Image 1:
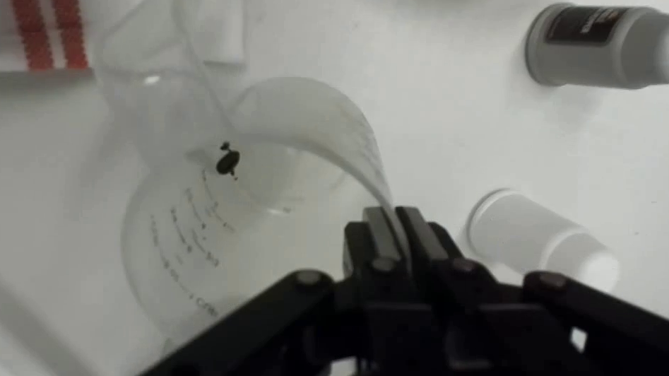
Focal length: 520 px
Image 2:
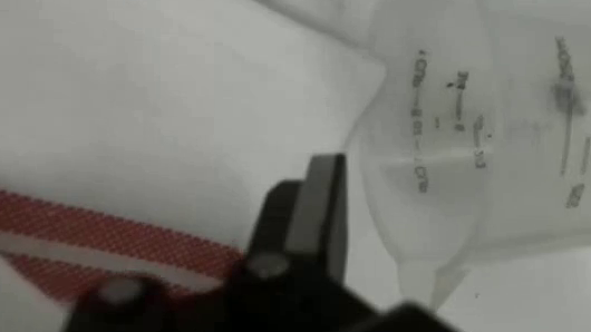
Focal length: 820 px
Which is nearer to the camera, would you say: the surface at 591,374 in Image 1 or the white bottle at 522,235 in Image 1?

The surface at 591,374 in Image 1.

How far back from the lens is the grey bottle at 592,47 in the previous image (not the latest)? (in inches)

~10.3 inches.

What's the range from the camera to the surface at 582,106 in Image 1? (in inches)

~12.7 inches.

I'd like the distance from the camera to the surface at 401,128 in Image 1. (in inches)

~11.0 inches.

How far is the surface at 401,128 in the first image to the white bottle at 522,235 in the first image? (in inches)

~3.5 inches.

